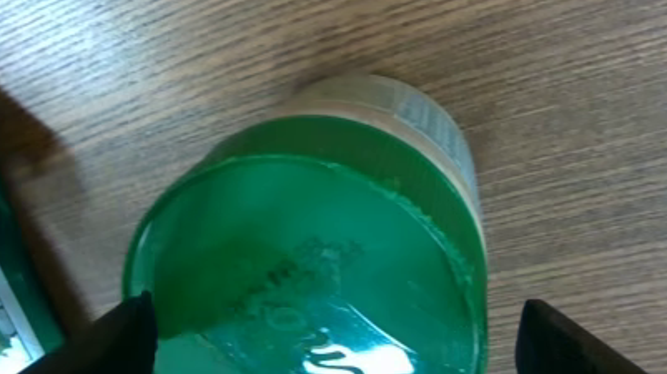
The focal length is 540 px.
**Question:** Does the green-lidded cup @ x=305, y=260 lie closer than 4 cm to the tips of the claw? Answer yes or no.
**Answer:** Yes

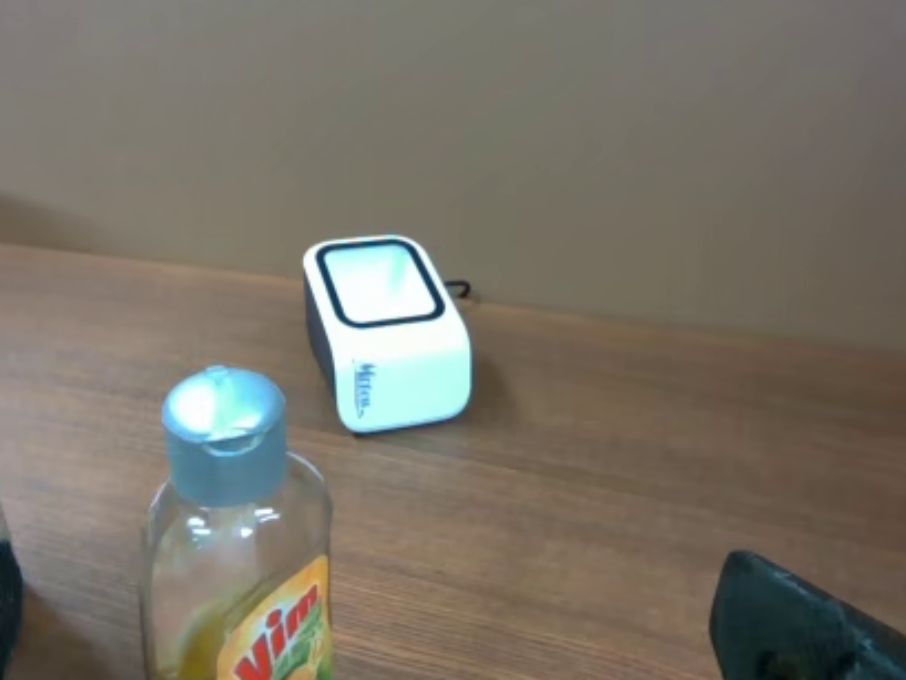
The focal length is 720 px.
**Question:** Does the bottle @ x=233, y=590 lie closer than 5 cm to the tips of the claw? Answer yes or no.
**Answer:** No

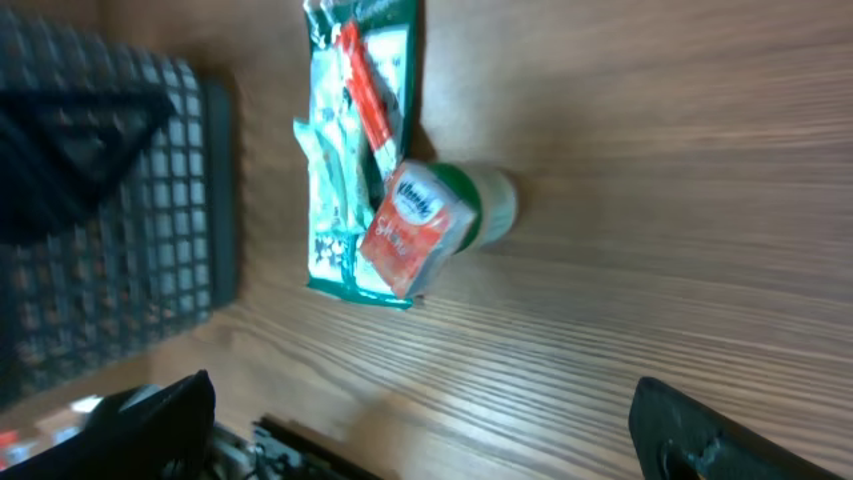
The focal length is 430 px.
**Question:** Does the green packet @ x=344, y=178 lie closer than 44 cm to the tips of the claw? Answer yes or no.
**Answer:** Yes

